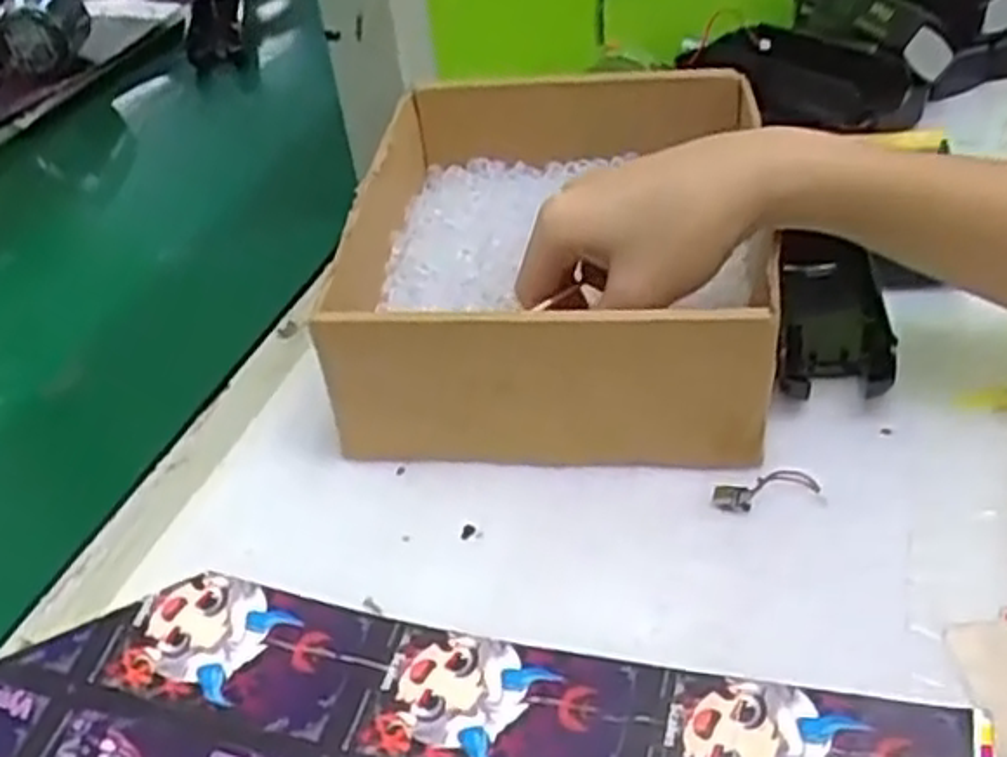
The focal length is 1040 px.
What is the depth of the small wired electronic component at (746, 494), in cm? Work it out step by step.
Opposite edges: (712, 504), (815, 479)
Real span ≈ 3.9 cm
Span in pixels = √((815 − 712)² + (504 − 479)²) = 106 px
Distance = focal length × real span / span in pixels = 1040 × 3.9 / 106 = 38.3 cm
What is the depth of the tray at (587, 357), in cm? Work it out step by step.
Opposite edges: (311, 312), (779, 309)
Real span ≈ 20.9 cm
Span in pixels = √((779 − 311)² + (312 − 309)²) = 468 px
Distance = focal length × real span / span in pixels = 1040 × 20.9 / 468 = 46.4 cm
